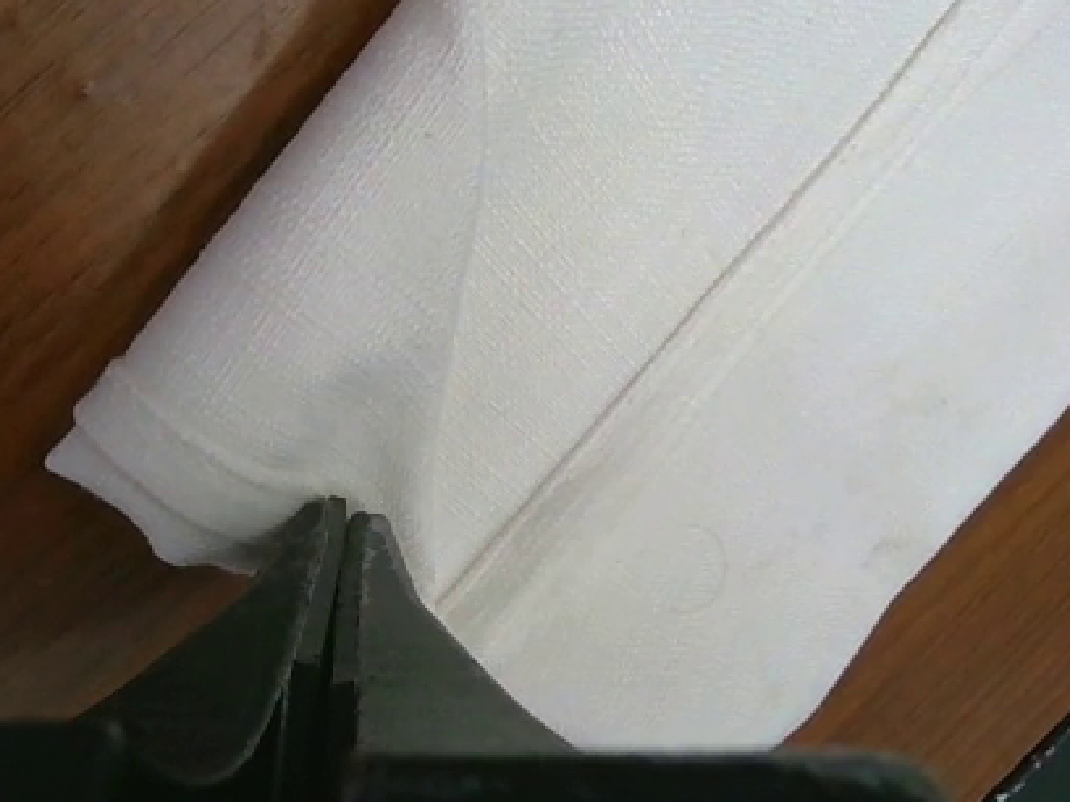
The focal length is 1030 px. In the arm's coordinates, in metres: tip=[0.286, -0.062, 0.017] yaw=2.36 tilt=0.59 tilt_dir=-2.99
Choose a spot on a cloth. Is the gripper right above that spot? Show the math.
Cloth: pixel (767, 158)
Where the gripper would land: (336, 516)
Error right in the image: about 0.070 m
Error up in the image: about 0.049 m
Image right, in the arm's axes = (cos(yaw), sin(yaw)) = (cos(2.36), sin(2.36)) = (-0.710, 0.704)
Image up, in the arm's axes = (-sin(yaw), cos(yaw)) = (-0.704, -0.710)
Move = error right * image right + error up * image up = 0.070 * (-0.710, 0.704) + 0.049 * (-0.704, -0.710) = (-0.084, 0.014) m
Goal = tip + move = (0.286, -0.062) + (-0.084, 0.014) = (0.202, -0.048) m
Distance to move = sqrt((-0.084)^2 + 0.014^2) = 0.085 m
Lined up (within 0.02 m)? 0.085 >= 0.02, so no
